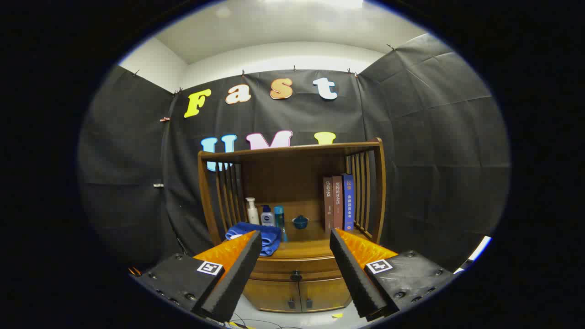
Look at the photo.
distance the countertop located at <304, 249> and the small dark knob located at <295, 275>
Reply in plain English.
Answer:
Around 118 mm, point to point.
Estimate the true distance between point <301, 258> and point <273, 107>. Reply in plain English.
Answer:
Just about 1145 mm.
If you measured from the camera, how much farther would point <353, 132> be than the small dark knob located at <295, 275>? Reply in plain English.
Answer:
Just about 731 mm.
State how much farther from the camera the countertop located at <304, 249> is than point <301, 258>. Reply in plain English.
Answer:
Roughly 58 mm.
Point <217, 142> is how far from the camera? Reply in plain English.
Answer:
About 1039 mm.
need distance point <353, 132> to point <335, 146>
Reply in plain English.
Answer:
That's roughly 854 mm.
